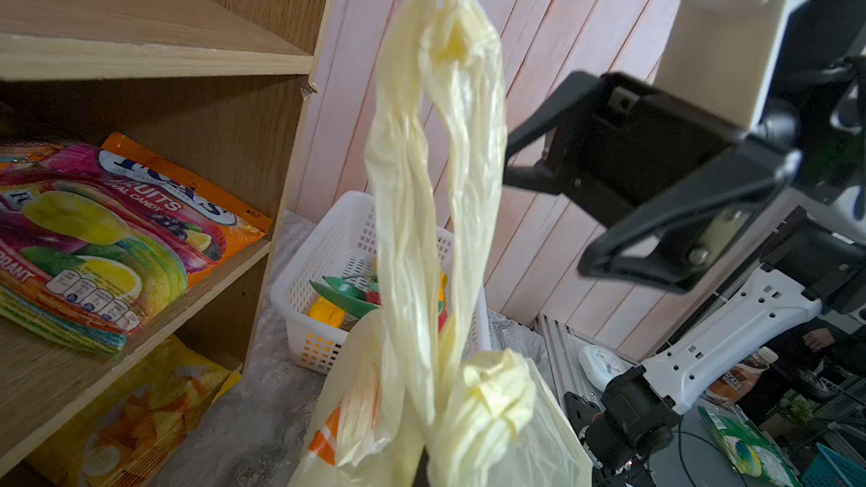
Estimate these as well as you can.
Input: do i go right to grab the bright candy packet near (89,231)?
Output: no
Input: What is the projected distance from the fingertips to the bright candy packet near (89,231) along the approach direction? A rough figure will do.
Output: 12 centimeters
